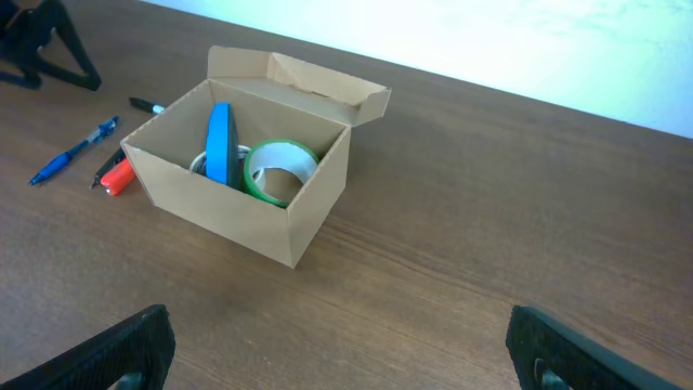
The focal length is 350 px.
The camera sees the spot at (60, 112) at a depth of 52.1 cm.
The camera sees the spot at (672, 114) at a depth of 56.3 cm.
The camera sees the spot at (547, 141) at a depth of 54.6 cm.
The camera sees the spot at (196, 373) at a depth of 30.8 cm.
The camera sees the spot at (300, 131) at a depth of 42.2 cm.
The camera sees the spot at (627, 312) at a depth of 37.0 cm.
